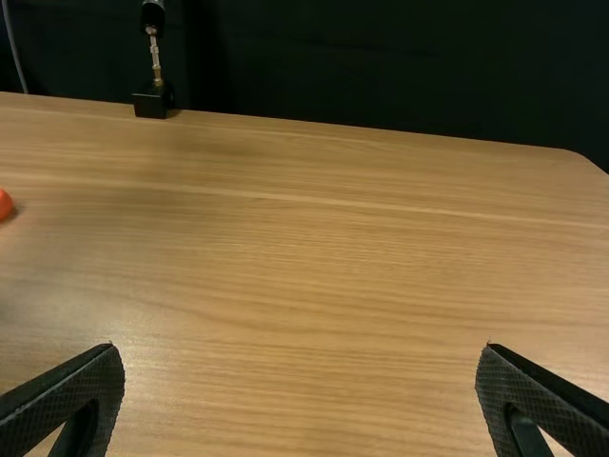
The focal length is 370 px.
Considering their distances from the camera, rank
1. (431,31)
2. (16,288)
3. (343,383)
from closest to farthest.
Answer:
(343,383) < (16,288) < (431,31)

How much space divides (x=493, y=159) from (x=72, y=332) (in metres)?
0.572

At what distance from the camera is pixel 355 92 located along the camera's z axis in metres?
0.688

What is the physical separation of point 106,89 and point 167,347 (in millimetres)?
655

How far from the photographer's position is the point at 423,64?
65.0 cm

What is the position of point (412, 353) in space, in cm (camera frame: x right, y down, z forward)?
(8.3, 9.0, 26.7)

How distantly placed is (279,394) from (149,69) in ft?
2.194

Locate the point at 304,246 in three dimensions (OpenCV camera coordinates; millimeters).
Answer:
(5, 15, 352)

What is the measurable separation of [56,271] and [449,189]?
0.431 m

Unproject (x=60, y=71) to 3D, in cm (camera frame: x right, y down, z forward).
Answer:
(-45.9, -30.6, 70.5)

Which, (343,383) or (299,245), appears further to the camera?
(299,245)

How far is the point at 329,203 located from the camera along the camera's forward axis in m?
0.415

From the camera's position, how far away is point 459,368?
26.1 centimetres

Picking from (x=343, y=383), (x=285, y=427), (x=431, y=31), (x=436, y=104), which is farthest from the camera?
(x=436, y=104)

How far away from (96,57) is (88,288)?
1.918ft

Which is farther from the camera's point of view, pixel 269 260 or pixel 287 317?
pixel 269 260

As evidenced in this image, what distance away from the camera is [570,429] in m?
0.063

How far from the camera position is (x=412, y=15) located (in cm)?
60.9

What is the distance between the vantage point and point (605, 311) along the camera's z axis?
12.62 inches

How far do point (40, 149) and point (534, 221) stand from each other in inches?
23.70

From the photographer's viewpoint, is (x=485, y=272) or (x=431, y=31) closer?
(x=485, y=272)

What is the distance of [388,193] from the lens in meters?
0.445

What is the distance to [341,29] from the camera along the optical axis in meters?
0.629
